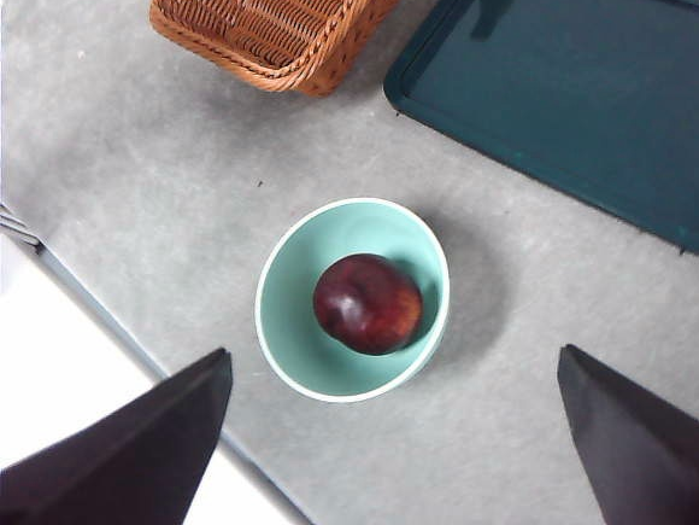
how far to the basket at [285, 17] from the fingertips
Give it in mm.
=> approx. 425 mm
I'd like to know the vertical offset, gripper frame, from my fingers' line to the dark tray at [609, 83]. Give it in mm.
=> 34 mm up
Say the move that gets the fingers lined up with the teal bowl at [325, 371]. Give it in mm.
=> 43 mm to the left, 126 mm down
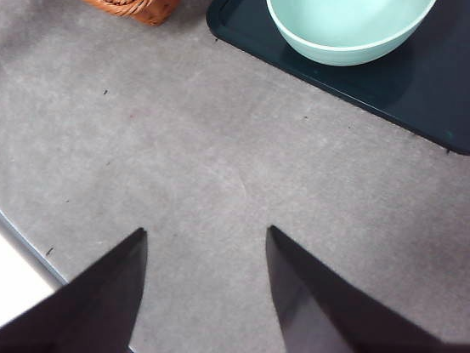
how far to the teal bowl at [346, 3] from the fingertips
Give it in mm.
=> approx. 292 mm
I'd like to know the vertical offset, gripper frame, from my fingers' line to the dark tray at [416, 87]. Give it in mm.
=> 8 mm up
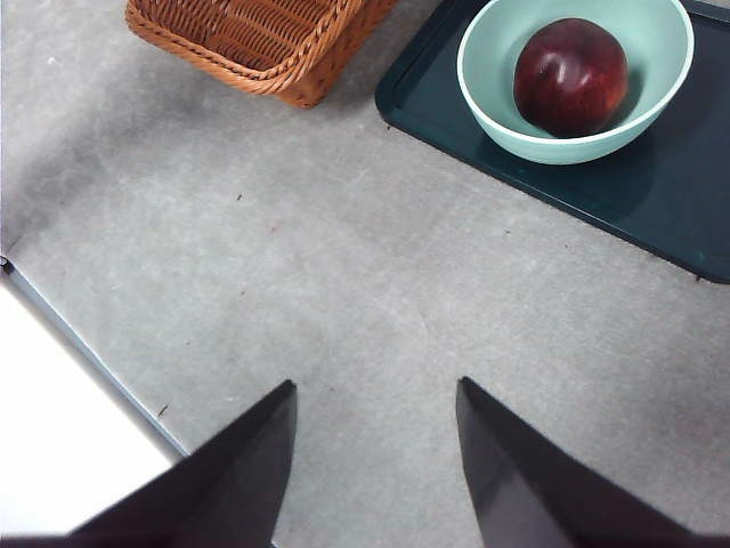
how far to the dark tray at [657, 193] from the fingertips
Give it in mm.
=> approx. 248 mm
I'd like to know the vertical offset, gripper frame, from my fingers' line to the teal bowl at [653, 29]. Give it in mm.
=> 95 mm up
